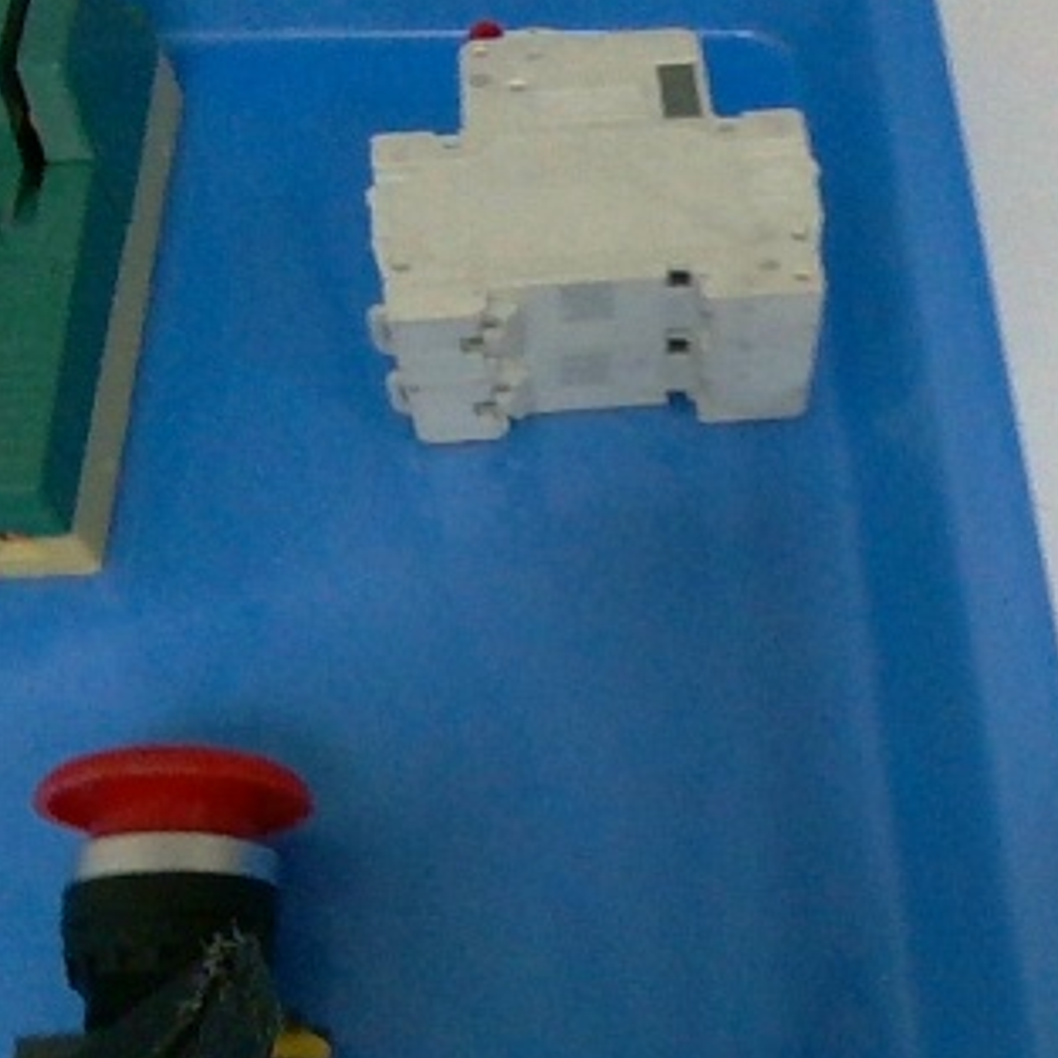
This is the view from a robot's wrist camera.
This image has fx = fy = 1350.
Measured along its longest side, the small emergency-stop button @ column 177, row 802 is about 4 cm.
